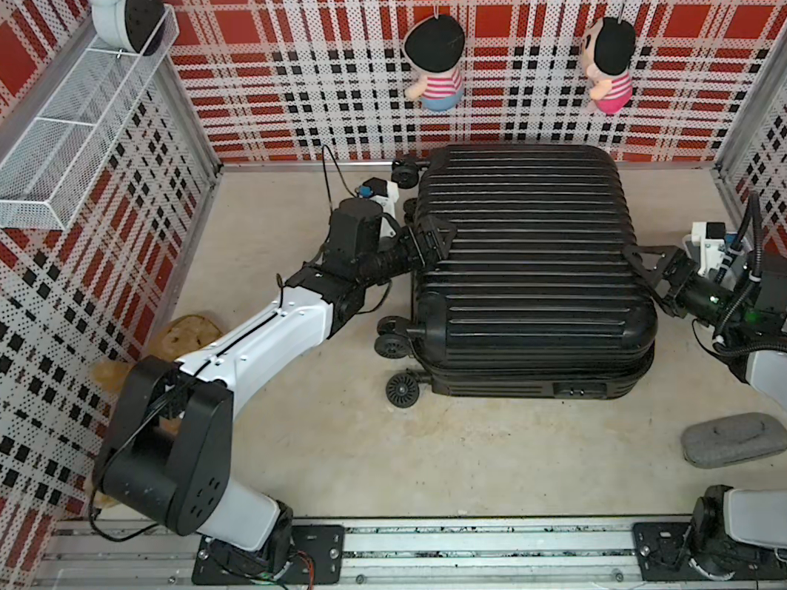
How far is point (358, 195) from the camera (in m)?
0.779
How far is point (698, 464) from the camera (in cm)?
81.0
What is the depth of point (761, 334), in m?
0.683
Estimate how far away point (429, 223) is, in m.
0.776
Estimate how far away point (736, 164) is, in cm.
123.5
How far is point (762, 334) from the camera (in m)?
0.684
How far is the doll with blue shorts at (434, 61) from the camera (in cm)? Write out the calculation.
Edges: (406, 61), (461, 61)
True size ≈ 9.8 cm
Size in the image = 461 - 406 = 55 px
Focal length ≈ 540 px
Depth = focal length · true size / size in the image = 540 · 9.8 / 55 = 96.2 cm
